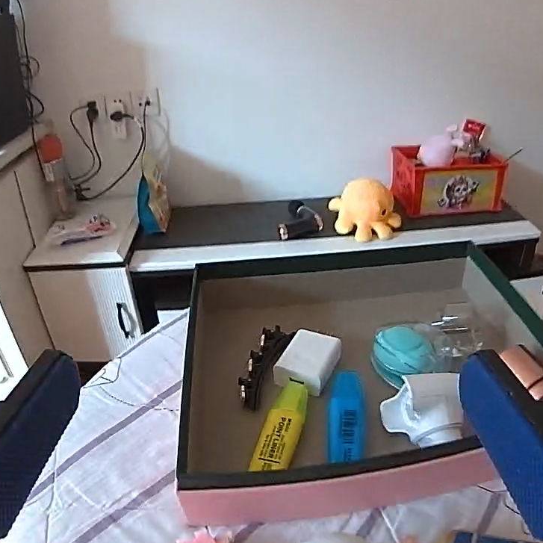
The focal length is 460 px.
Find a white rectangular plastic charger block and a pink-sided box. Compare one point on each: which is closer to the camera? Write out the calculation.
White rectangular plastic charger block: at (311, 354), depth ≈ 35.0 cm
Pink-sided box: at (365, 290), depth ≈ 44.6 cm
Compare the depths: 35.0 < 44.6
Answer: white rectangular plastic charger block
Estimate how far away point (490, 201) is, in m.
1.314
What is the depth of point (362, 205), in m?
1.205
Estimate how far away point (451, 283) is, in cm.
45.0
